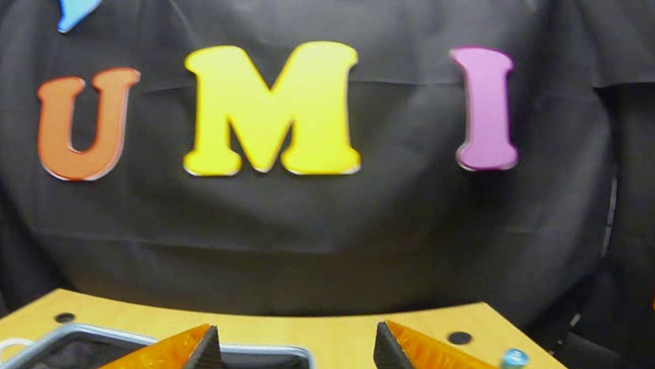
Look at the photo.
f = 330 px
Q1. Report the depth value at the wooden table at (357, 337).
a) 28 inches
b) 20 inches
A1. b) 20 inches

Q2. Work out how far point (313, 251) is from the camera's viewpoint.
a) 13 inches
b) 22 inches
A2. b) 22 inches

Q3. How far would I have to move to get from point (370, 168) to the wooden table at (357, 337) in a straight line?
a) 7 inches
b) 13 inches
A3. b) 13 inches

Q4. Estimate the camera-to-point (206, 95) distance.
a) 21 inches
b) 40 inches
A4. a) 21 inches

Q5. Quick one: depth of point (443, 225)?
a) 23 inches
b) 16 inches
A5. a) 23 inches

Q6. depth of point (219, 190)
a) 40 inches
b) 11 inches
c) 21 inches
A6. c) 21 inches

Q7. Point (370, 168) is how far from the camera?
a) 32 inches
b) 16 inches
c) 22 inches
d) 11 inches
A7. c) 22 inches

